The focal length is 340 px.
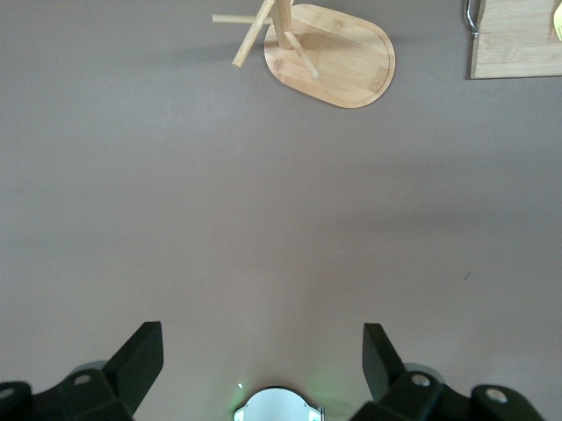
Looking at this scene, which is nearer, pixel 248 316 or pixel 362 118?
pixel 362 118

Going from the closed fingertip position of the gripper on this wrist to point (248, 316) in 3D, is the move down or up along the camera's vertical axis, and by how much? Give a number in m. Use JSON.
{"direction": "down", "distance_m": 0.147}

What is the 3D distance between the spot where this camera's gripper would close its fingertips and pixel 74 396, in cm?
8.4

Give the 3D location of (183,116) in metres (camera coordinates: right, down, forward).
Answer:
(-0.179, -0.174, 0.602)

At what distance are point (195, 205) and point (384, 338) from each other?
55.2 cm

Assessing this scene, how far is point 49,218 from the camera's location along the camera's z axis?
2.165ft

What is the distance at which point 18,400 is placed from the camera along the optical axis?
97 millimetres

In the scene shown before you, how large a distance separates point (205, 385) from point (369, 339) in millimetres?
718

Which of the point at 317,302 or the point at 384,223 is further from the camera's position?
the point at 317,302

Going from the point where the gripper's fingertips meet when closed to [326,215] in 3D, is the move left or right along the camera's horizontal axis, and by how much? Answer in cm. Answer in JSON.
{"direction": "right", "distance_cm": 8.9}

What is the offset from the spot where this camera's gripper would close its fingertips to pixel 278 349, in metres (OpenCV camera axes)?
(0.000, 0.222, 0.549)

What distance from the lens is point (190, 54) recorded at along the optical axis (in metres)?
0.576

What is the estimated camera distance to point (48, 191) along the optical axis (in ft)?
2.120

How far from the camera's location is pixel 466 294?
66.5 cm

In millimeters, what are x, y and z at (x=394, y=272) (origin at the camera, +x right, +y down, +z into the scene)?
(215, 113, 660)

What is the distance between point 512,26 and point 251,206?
0.517 m

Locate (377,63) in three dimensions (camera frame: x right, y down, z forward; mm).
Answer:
(154, -249, 559)

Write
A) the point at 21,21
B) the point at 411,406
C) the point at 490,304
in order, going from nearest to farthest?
1. the point at 411,406
2. the point at 21,21
3. the point at 490,304

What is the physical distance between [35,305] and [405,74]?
85.6cm

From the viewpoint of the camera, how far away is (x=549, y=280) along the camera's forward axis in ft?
2.139

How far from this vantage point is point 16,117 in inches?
24.15

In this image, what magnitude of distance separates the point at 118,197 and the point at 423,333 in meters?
0.661

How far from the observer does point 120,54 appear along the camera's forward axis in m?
0.580

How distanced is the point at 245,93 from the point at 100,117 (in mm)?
266

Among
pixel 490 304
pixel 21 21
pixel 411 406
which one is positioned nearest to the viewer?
pixel 411 406

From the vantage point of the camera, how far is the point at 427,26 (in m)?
0.551

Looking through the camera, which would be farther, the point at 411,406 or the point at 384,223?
the point at 384,223
